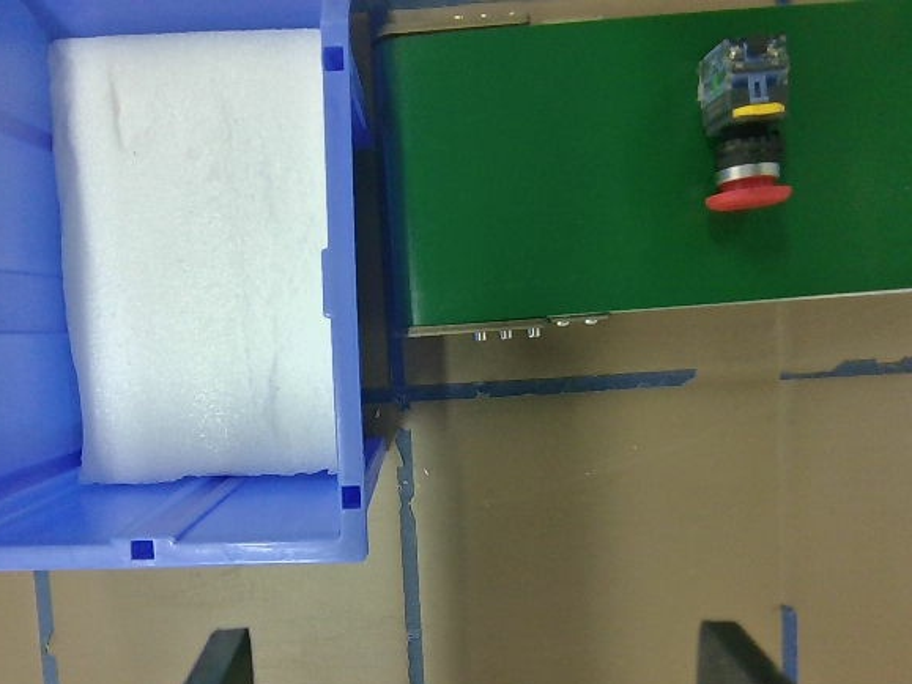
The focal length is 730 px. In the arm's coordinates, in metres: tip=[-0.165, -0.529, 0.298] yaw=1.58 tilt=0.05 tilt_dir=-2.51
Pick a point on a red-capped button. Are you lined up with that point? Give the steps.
Red-capped button: pixel (744, 128)
Where the gripper would land: (445, 440)
Error right in the picture ≈ 0.147 m
Error up in the picture ≈ 0.166 m
Picture right, in the arm's axes = (cos(yaw), sin(yaw)) = (cos(1.58), sin(1.58)) = (-0.009, 1.000)
Picture up, in the arm's axes = (-sin(yaw), cos(yaw)) = (-1.000, -0.009)
Move = error right × picture right + error up × picture up = 0.147 × (-0.009, 1.000) + 0.166 × (-1.000, -0.009) = (-0.167, 0.146) m
Target = tip + move = (-0.165, -0.529) + (-0.167, 0.146) = (-0.332, -0.383) m
Distance to move = √((-0.167)² + 0.146²) = 0.222 m
Lined up (within 0.02 m)? 0.222 ≥ 0.02, so no
